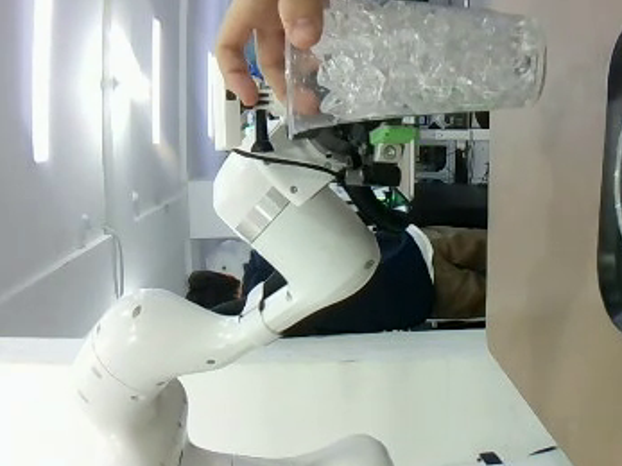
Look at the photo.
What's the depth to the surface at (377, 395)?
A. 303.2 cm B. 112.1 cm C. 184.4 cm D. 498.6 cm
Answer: B.
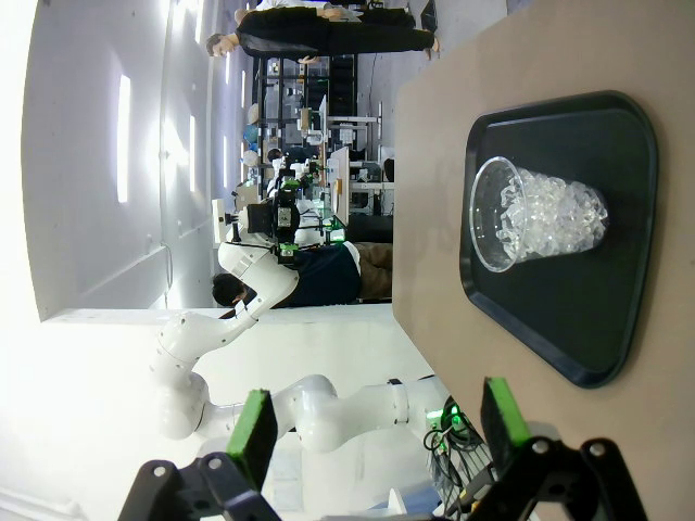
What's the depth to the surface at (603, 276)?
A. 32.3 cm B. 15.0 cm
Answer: A.
